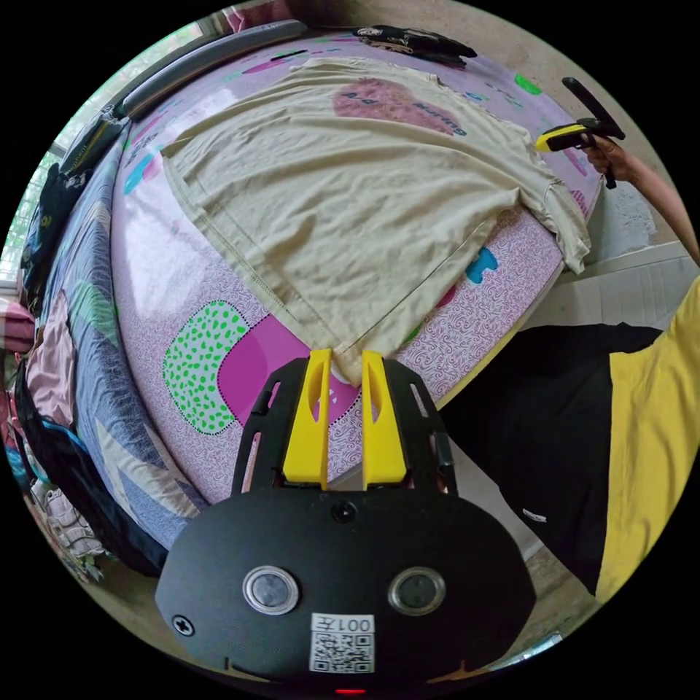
Prompt: Please compute the straight-line distance between pixel (241, 514) and pixel (388, 447). In centimeters, please.
Response: ~5.4 cm

Prompt: Compute the depth of pixel (415, 511) in camera coordinates. In centimeters, please.
Response: ~4.6 cm

Prompt: What's the camera's distance to pixel (429, 516)? In centimeters, please.
Response: ~4.4 cm

Prompt: What's the camera depth reading for pixel (388, 447)? In centimeters, please.
Response: ~7.1 cm

Prompt: Roughly how far is pixel (349, 534) from pixel (229, 509) in the actual scene? In centimeters, please.
Response: ~3.5 cm

Prompt: Give the depth of pixel (241, 514) relative to the camera. In centimeters, please.
Response: ~4.2 cm

Prompt: Can you estimate how far pixel (429, 516) is from pixel (418, 529)? In centimeters, please.
Response: ~0.5 cm

Prompt: Less than 2 cm from the camera: is that where pixel (349, 534) is?
Response: no

